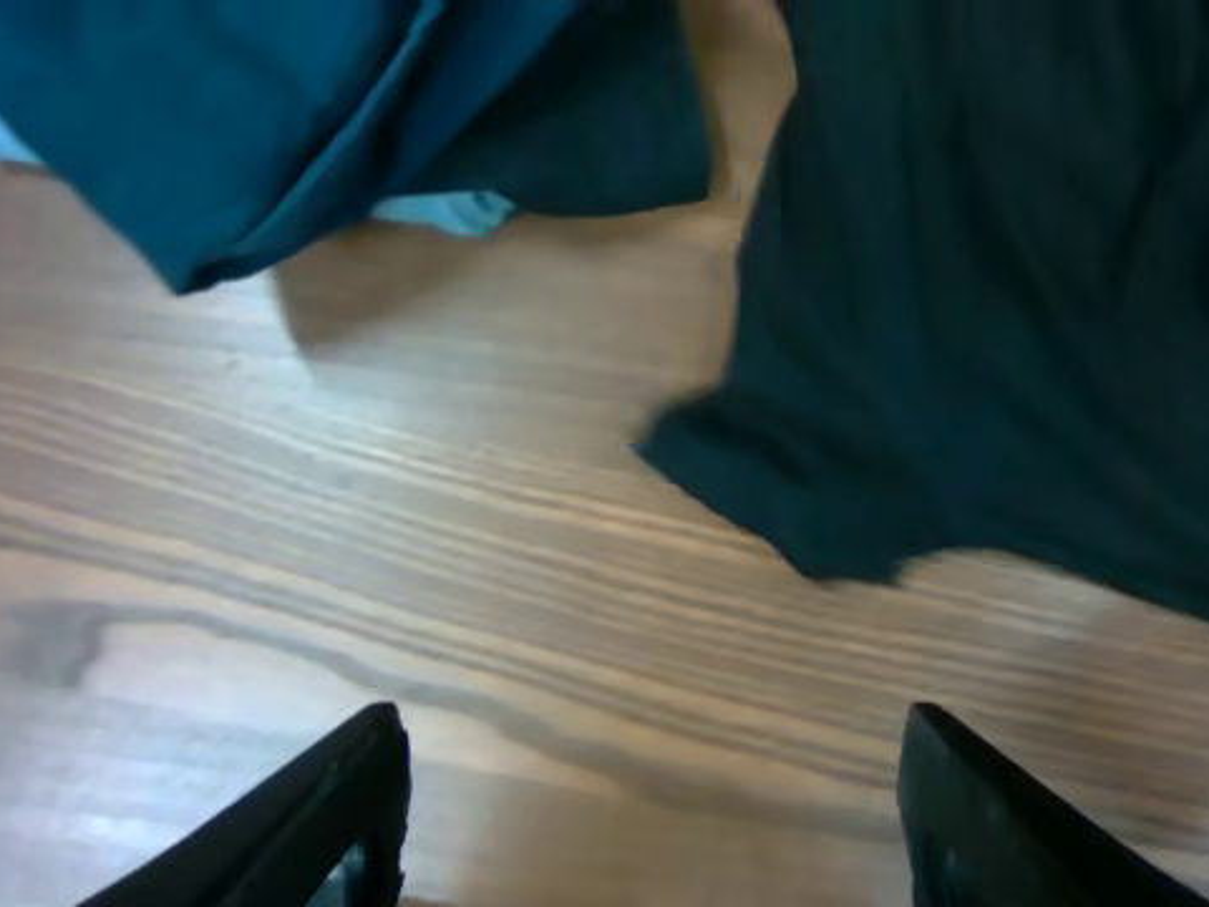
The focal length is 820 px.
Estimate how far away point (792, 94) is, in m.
0.408
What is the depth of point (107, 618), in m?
0.378
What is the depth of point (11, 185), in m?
0.387
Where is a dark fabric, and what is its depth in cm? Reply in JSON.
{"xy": [232, 117], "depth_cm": 27.9}
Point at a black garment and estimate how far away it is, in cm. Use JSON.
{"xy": [1099, 364], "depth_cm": 38.9}
